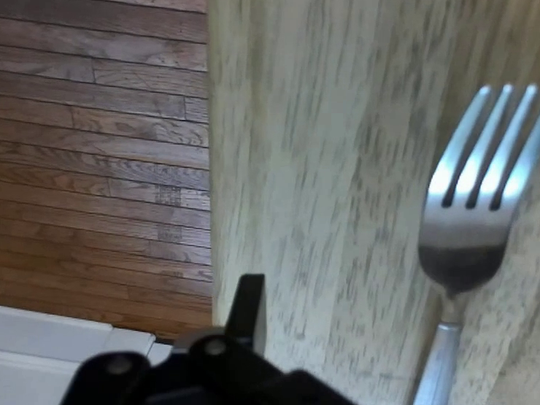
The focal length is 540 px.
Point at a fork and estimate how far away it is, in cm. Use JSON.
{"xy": [474, 190], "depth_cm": 15.5}
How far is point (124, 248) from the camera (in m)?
1.498
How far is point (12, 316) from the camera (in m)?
1.701
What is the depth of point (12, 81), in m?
1.219
